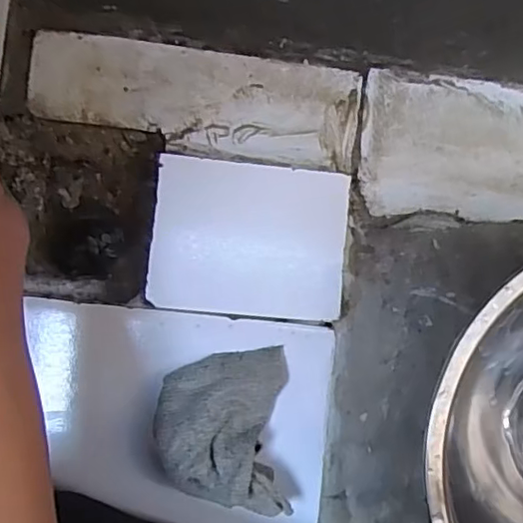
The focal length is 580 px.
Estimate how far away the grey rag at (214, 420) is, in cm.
32.7
